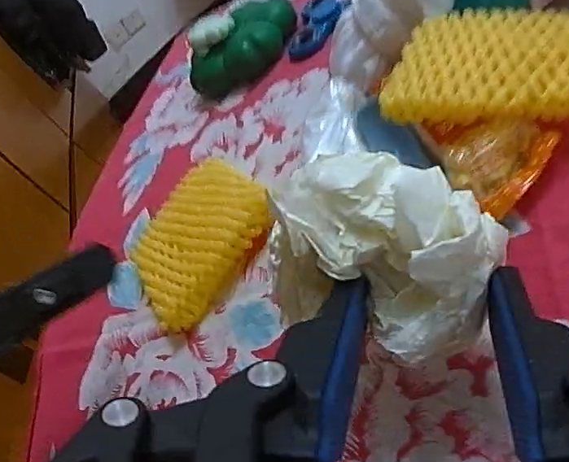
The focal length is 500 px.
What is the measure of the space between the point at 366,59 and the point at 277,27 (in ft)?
0.417

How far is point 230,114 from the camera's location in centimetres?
33.4

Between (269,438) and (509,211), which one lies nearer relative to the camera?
(269,438)

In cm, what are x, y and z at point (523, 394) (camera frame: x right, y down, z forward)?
(3.8, 2.9, 7.5)

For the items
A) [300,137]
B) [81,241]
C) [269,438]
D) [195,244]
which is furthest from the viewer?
[81,241]

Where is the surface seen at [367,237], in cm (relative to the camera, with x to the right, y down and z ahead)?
(2.0, 0.1, 11.7)

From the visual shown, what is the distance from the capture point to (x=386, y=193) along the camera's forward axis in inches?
4.59

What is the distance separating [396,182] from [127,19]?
6.786 ft

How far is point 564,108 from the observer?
151mm

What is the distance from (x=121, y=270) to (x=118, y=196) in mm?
83

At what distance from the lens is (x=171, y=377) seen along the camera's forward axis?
23.4 centimetres

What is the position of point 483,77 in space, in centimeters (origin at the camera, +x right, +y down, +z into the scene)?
(7.1, -5.6, 16.4)

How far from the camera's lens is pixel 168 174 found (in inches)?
13.49

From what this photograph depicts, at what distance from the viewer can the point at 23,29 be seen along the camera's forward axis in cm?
124.4

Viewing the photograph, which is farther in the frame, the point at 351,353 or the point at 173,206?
the point at 173,206

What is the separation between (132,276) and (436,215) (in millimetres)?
232

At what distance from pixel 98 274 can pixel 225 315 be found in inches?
2.54

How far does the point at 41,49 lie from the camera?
4.456 ft

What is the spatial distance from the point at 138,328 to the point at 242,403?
0.208 metres

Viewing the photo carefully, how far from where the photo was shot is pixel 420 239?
11.2 centimetres

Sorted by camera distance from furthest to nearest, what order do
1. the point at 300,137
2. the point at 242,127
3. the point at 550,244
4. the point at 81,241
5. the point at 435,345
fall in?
1. the point at 81,241
2. the point at 242,127
3. the point at 300,137
4. the point at 550,244
5. the point at 435,345

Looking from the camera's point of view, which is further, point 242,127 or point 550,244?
point 242,127

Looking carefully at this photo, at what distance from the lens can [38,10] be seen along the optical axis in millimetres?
1296
